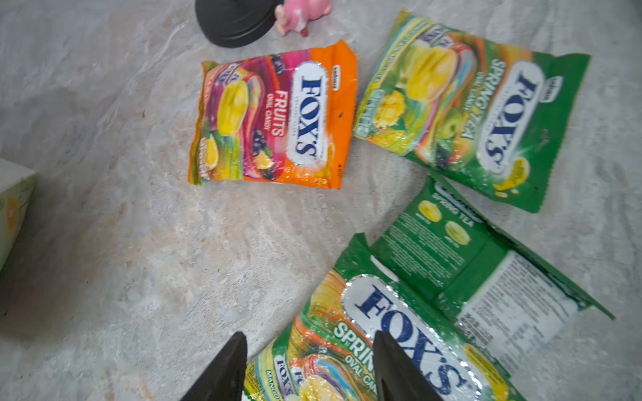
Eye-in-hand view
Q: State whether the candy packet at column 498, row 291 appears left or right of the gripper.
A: Hmm, right.
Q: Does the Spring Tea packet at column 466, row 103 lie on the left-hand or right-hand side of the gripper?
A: I'd say right.
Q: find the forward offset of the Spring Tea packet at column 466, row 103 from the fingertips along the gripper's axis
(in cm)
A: Close to 13.7 centimetres.
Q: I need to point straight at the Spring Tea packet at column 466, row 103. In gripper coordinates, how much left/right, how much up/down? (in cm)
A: Move 13.0 centimetres to the right and 8.1 centimetres up.
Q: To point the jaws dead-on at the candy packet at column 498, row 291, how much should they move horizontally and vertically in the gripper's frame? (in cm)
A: The in-plane displacement from the gripper axis to the candy packet at column 498, row 291 amounts to 13.2 centimetres to the right and 2.6 centimetres down.
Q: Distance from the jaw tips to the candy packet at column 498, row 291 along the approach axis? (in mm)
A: The candy packet at column 498, row 291 is 54 millimetres ahead.
